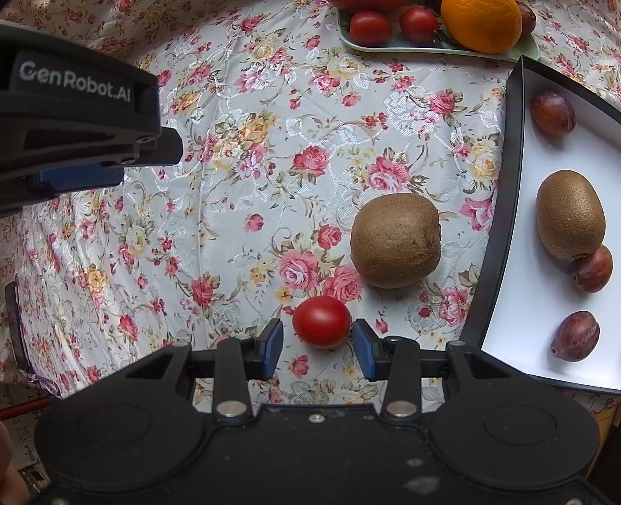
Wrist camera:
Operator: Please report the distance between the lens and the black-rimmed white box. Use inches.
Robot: 6.2 in.
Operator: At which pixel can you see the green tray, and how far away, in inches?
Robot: (388,44), 7.4 in
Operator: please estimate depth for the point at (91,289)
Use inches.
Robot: 8.9 in.
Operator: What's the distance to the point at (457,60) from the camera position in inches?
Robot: 7.1 in.
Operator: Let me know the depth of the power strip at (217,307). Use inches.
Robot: I can't tell, because I don't see any power strip.
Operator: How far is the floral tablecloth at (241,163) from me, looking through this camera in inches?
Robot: 8.3 in.
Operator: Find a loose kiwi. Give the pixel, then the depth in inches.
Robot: (396,240), 5.7 in
